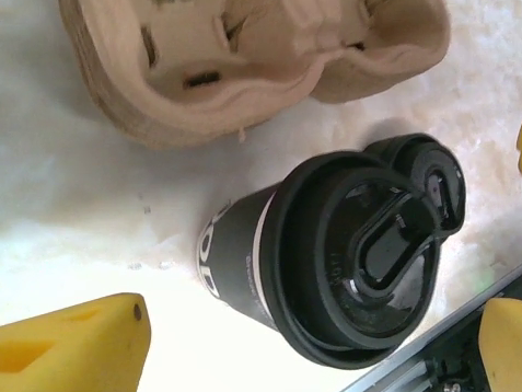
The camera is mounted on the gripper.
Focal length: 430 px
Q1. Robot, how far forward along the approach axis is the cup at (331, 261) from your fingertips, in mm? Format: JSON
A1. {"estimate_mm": 56}

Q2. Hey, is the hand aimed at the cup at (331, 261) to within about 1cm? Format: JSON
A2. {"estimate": false}

